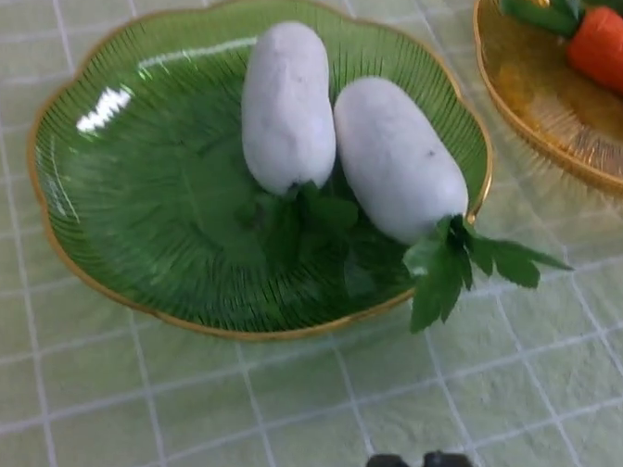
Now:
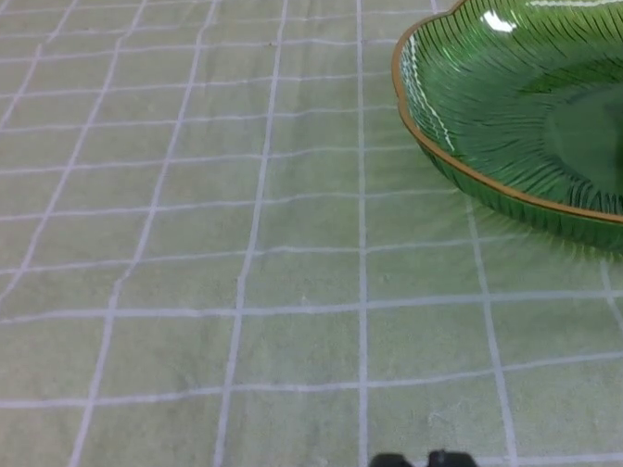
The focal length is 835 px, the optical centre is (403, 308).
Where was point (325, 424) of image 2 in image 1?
out of view
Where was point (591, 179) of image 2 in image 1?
[224, 247]
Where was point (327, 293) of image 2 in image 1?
[12, 408]
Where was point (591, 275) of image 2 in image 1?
[229, 352]
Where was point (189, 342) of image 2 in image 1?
out of view
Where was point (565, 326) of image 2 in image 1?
[211, 408]
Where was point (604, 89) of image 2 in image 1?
[230, 137]
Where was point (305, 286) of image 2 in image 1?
out of view
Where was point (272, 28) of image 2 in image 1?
out of view
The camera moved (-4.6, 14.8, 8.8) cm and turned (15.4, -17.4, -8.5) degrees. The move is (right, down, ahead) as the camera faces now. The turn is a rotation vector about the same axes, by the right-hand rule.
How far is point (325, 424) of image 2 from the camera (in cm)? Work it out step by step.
Same point in image 1: out of view, so can't triangulate
Depth by eye: about 28.2 cm
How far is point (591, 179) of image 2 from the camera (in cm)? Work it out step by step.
Same point in image 1: (224, 247)
Lens distortion: small
Without the rotation = (224, 247) rotated by (-15.4, 17.4, 8.5) degrees = (474, 467)
Shift in y = 467 - 179 = 288 px
Pixels from centre = 467 - 308 = 159 px
Depth = (focal length * move down - pixels from centre * move ahead) / shift = (835 * 14.8 - 159 * 8.8) / 288 = (12358 - 1399.2) / 288 = 10958.8 / 288 = 38.1 cm
